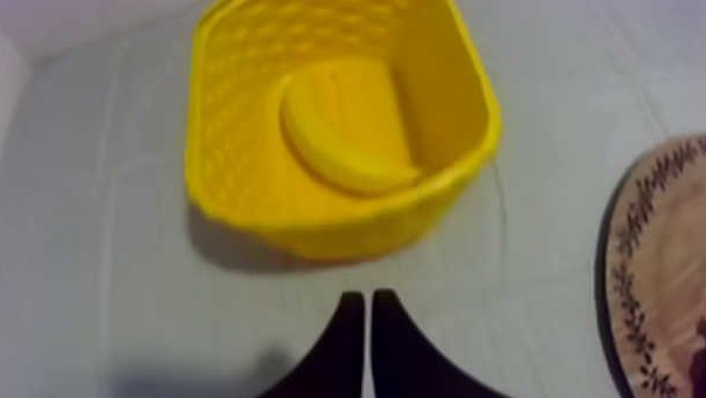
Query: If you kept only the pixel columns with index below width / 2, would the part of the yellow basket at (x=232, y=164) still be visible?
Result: yes
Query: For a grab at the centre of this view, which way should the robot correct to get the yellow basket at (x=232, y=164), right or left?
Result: left
